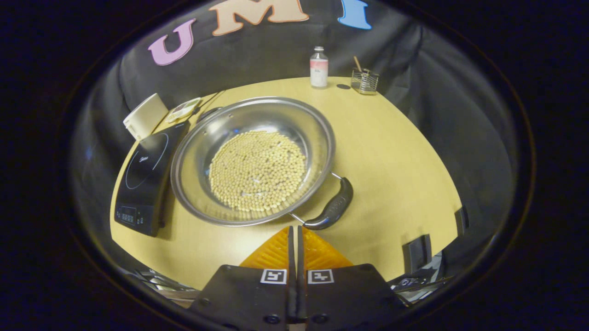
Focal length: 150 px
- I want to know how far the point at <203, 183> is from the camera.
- 23.8 cm
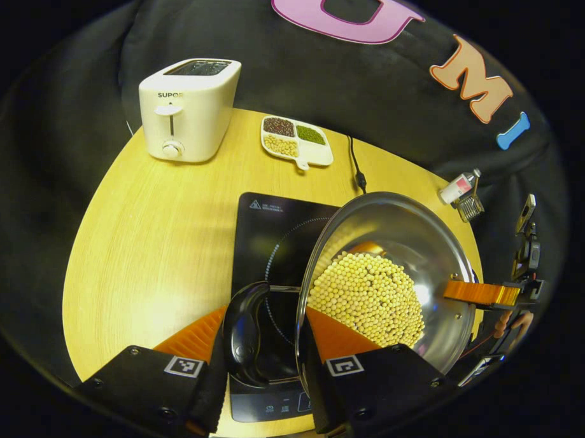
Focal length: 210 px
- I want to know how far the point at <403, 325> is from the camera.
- 18.6 cm
